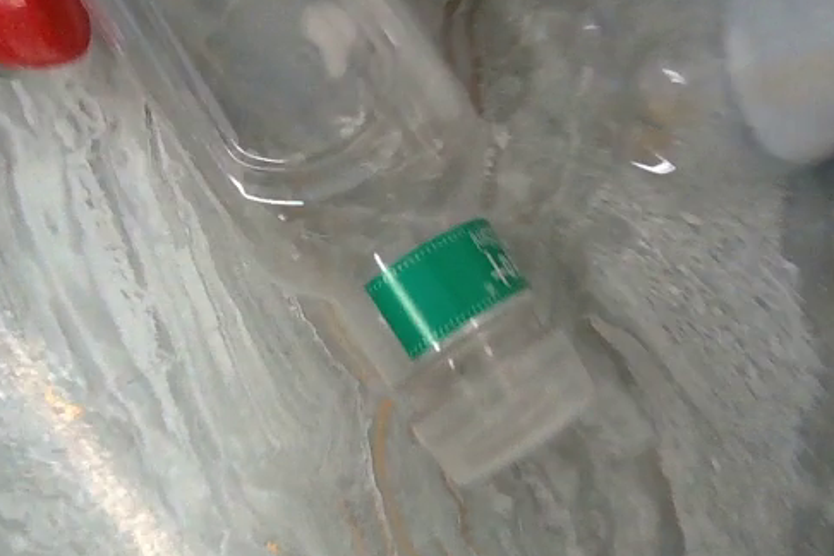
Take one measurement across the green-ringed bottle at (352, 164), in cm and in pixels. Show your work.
True span ~ 7.3 cm
Edges: (248, 235), (464, 89)
Apparent span = sqrt((464 - 248)**2 + (235 - 89)**2) = 261 px
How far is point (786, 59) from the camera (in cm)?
14.5
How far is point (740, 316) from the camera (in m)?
0.183
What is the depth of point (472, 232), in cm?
13.9
